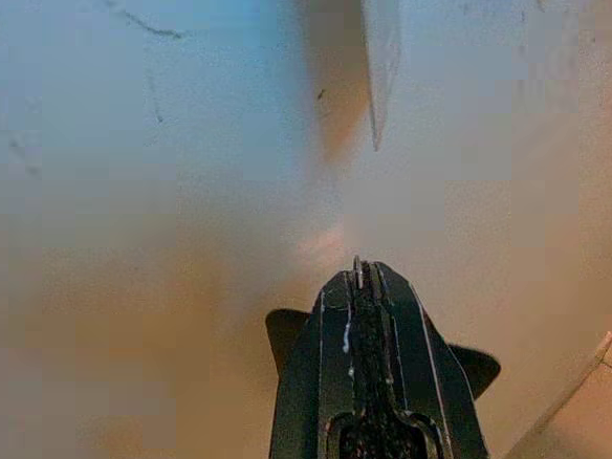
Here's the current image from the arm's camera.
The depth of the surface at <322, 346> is 8 cm.
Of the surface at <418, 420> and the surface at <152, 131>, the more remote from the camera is the surface at <152, 131>.
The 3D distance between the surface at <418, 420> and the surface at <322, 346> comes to 2 cm.
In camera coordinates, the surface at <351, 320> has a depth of 8 cm.
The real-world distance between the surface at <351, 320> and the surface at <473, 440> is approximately 3 cm.
